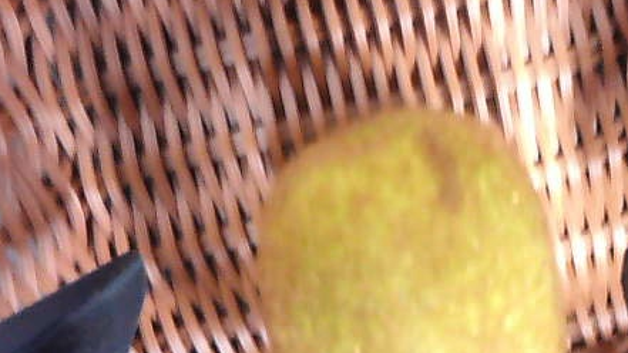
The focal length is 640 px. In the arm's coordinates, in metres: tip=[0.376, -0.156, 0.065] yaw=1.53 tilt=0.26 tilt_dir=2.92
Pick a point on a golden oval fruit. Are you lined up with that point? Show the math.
Golden oval fruit: at (410, 281)
Where the gripper would land: (391, 265)
Error right in the picture ≈ 0.003 m
Error up in the picture ≈ 0.003 m
Picture right, in the arm's axes = (cos(yaw), sin(yaw)) = (cos(1.53), sin(1.53)) = (0.041, 0.999)
Picture up, in the arm's axes = (-sin(yaw), cos(yaw)) = (-0.999, 0.041)
Move = error right × picture right + error up × picture up = 0.003 × (0.041, 0.999) + 0.003 × (-0.999, 0.041) = (-0.003, 0.003) m
New position = tip + move = (0.376, -0.156) + (-0.003, 0.003) = (0.373, -0.153) m
Length of the move = √((-0.003)² + 0.003²) = 0.004 m
Lined up (within 0.02 m)? 0.004 < 0.02, so yes
